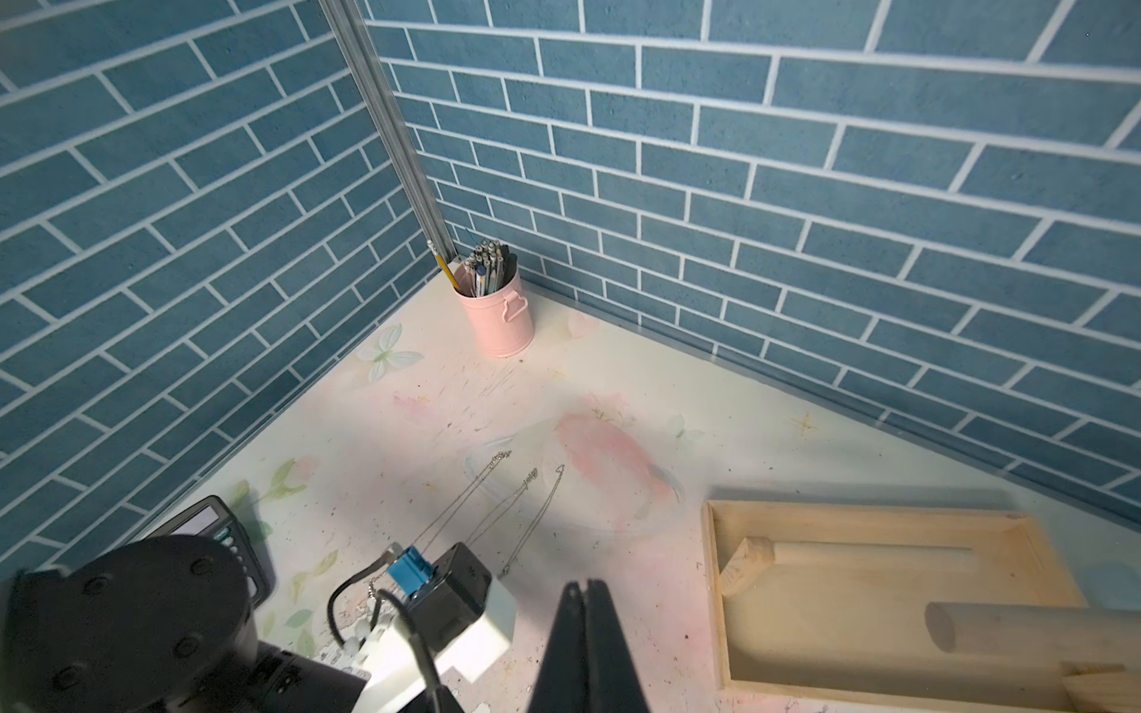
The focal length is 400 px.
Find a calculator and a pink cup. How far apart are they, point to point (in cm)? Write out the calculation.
Calculator: at (208, 518), depth ~ 47.5 cm
Pink cup: at (497, 313), depth ~ 55.1 cm
Offset across the image ~ 40.6 cm
Depth offset = 55.1 - 47.5 = 7.6 cm
Total distance = sqrt(offset across the image**2 + depth offset**2) = sqrt(40.6**2 + 7.6**2) = 41.3 cm
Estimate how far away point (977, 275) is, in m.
0.344
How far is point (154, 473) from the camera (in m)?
0.550
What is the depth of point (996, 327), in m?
0.362
